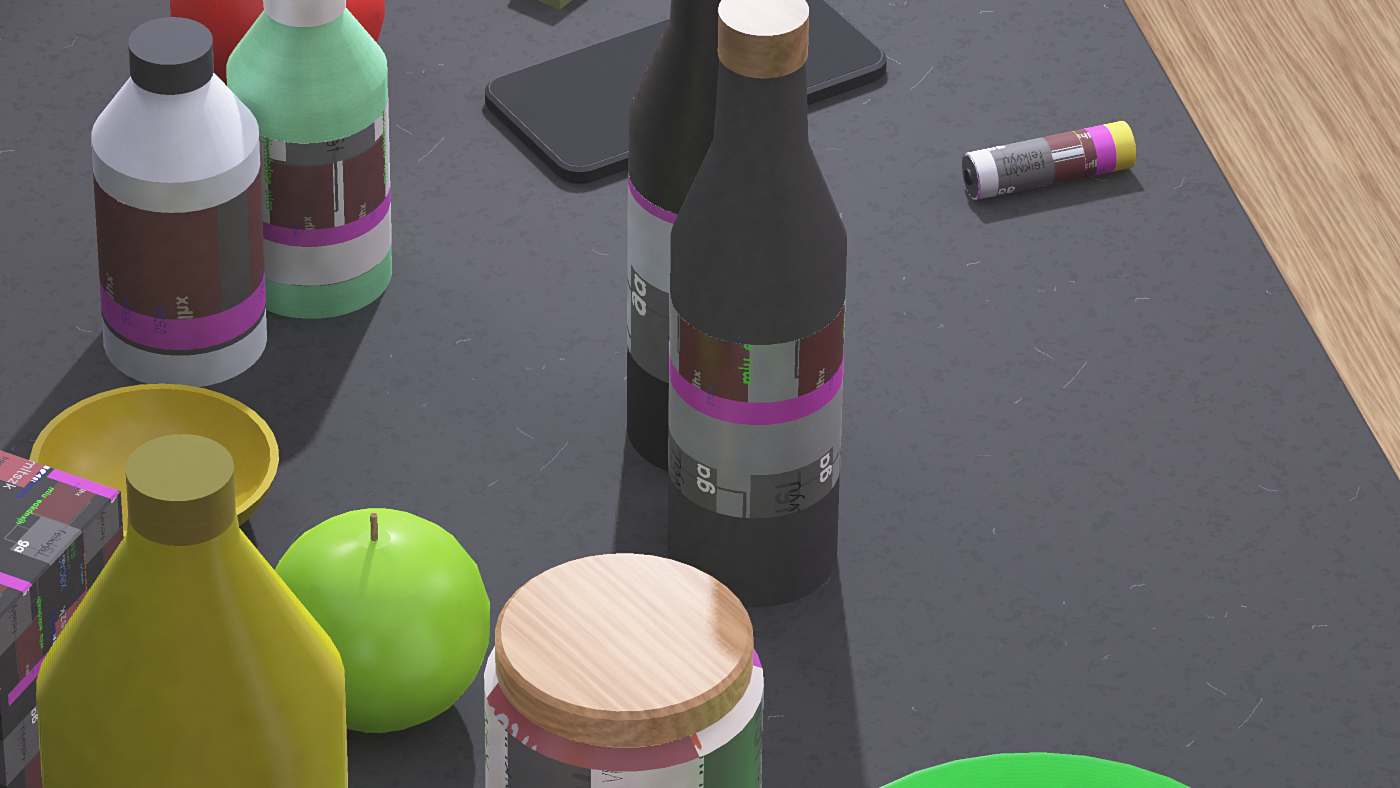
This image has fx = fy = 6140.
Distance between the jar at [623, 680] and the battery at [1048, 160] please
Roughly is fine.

Straight line: 0.5m.

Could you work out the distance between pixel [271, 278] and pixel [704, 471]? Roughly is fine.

Around 0.2m, point to point.

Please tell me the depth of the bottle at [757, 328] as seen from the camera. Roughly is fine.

It's 2.1m away.

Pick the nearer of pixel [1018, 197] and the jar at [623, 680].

Going with the jar at [623, 680].

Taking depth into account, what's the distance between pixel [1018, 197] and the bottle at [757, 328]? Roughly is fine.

About 0.3m.

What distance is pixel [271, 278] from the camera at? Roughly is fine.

2.3m, roughly.

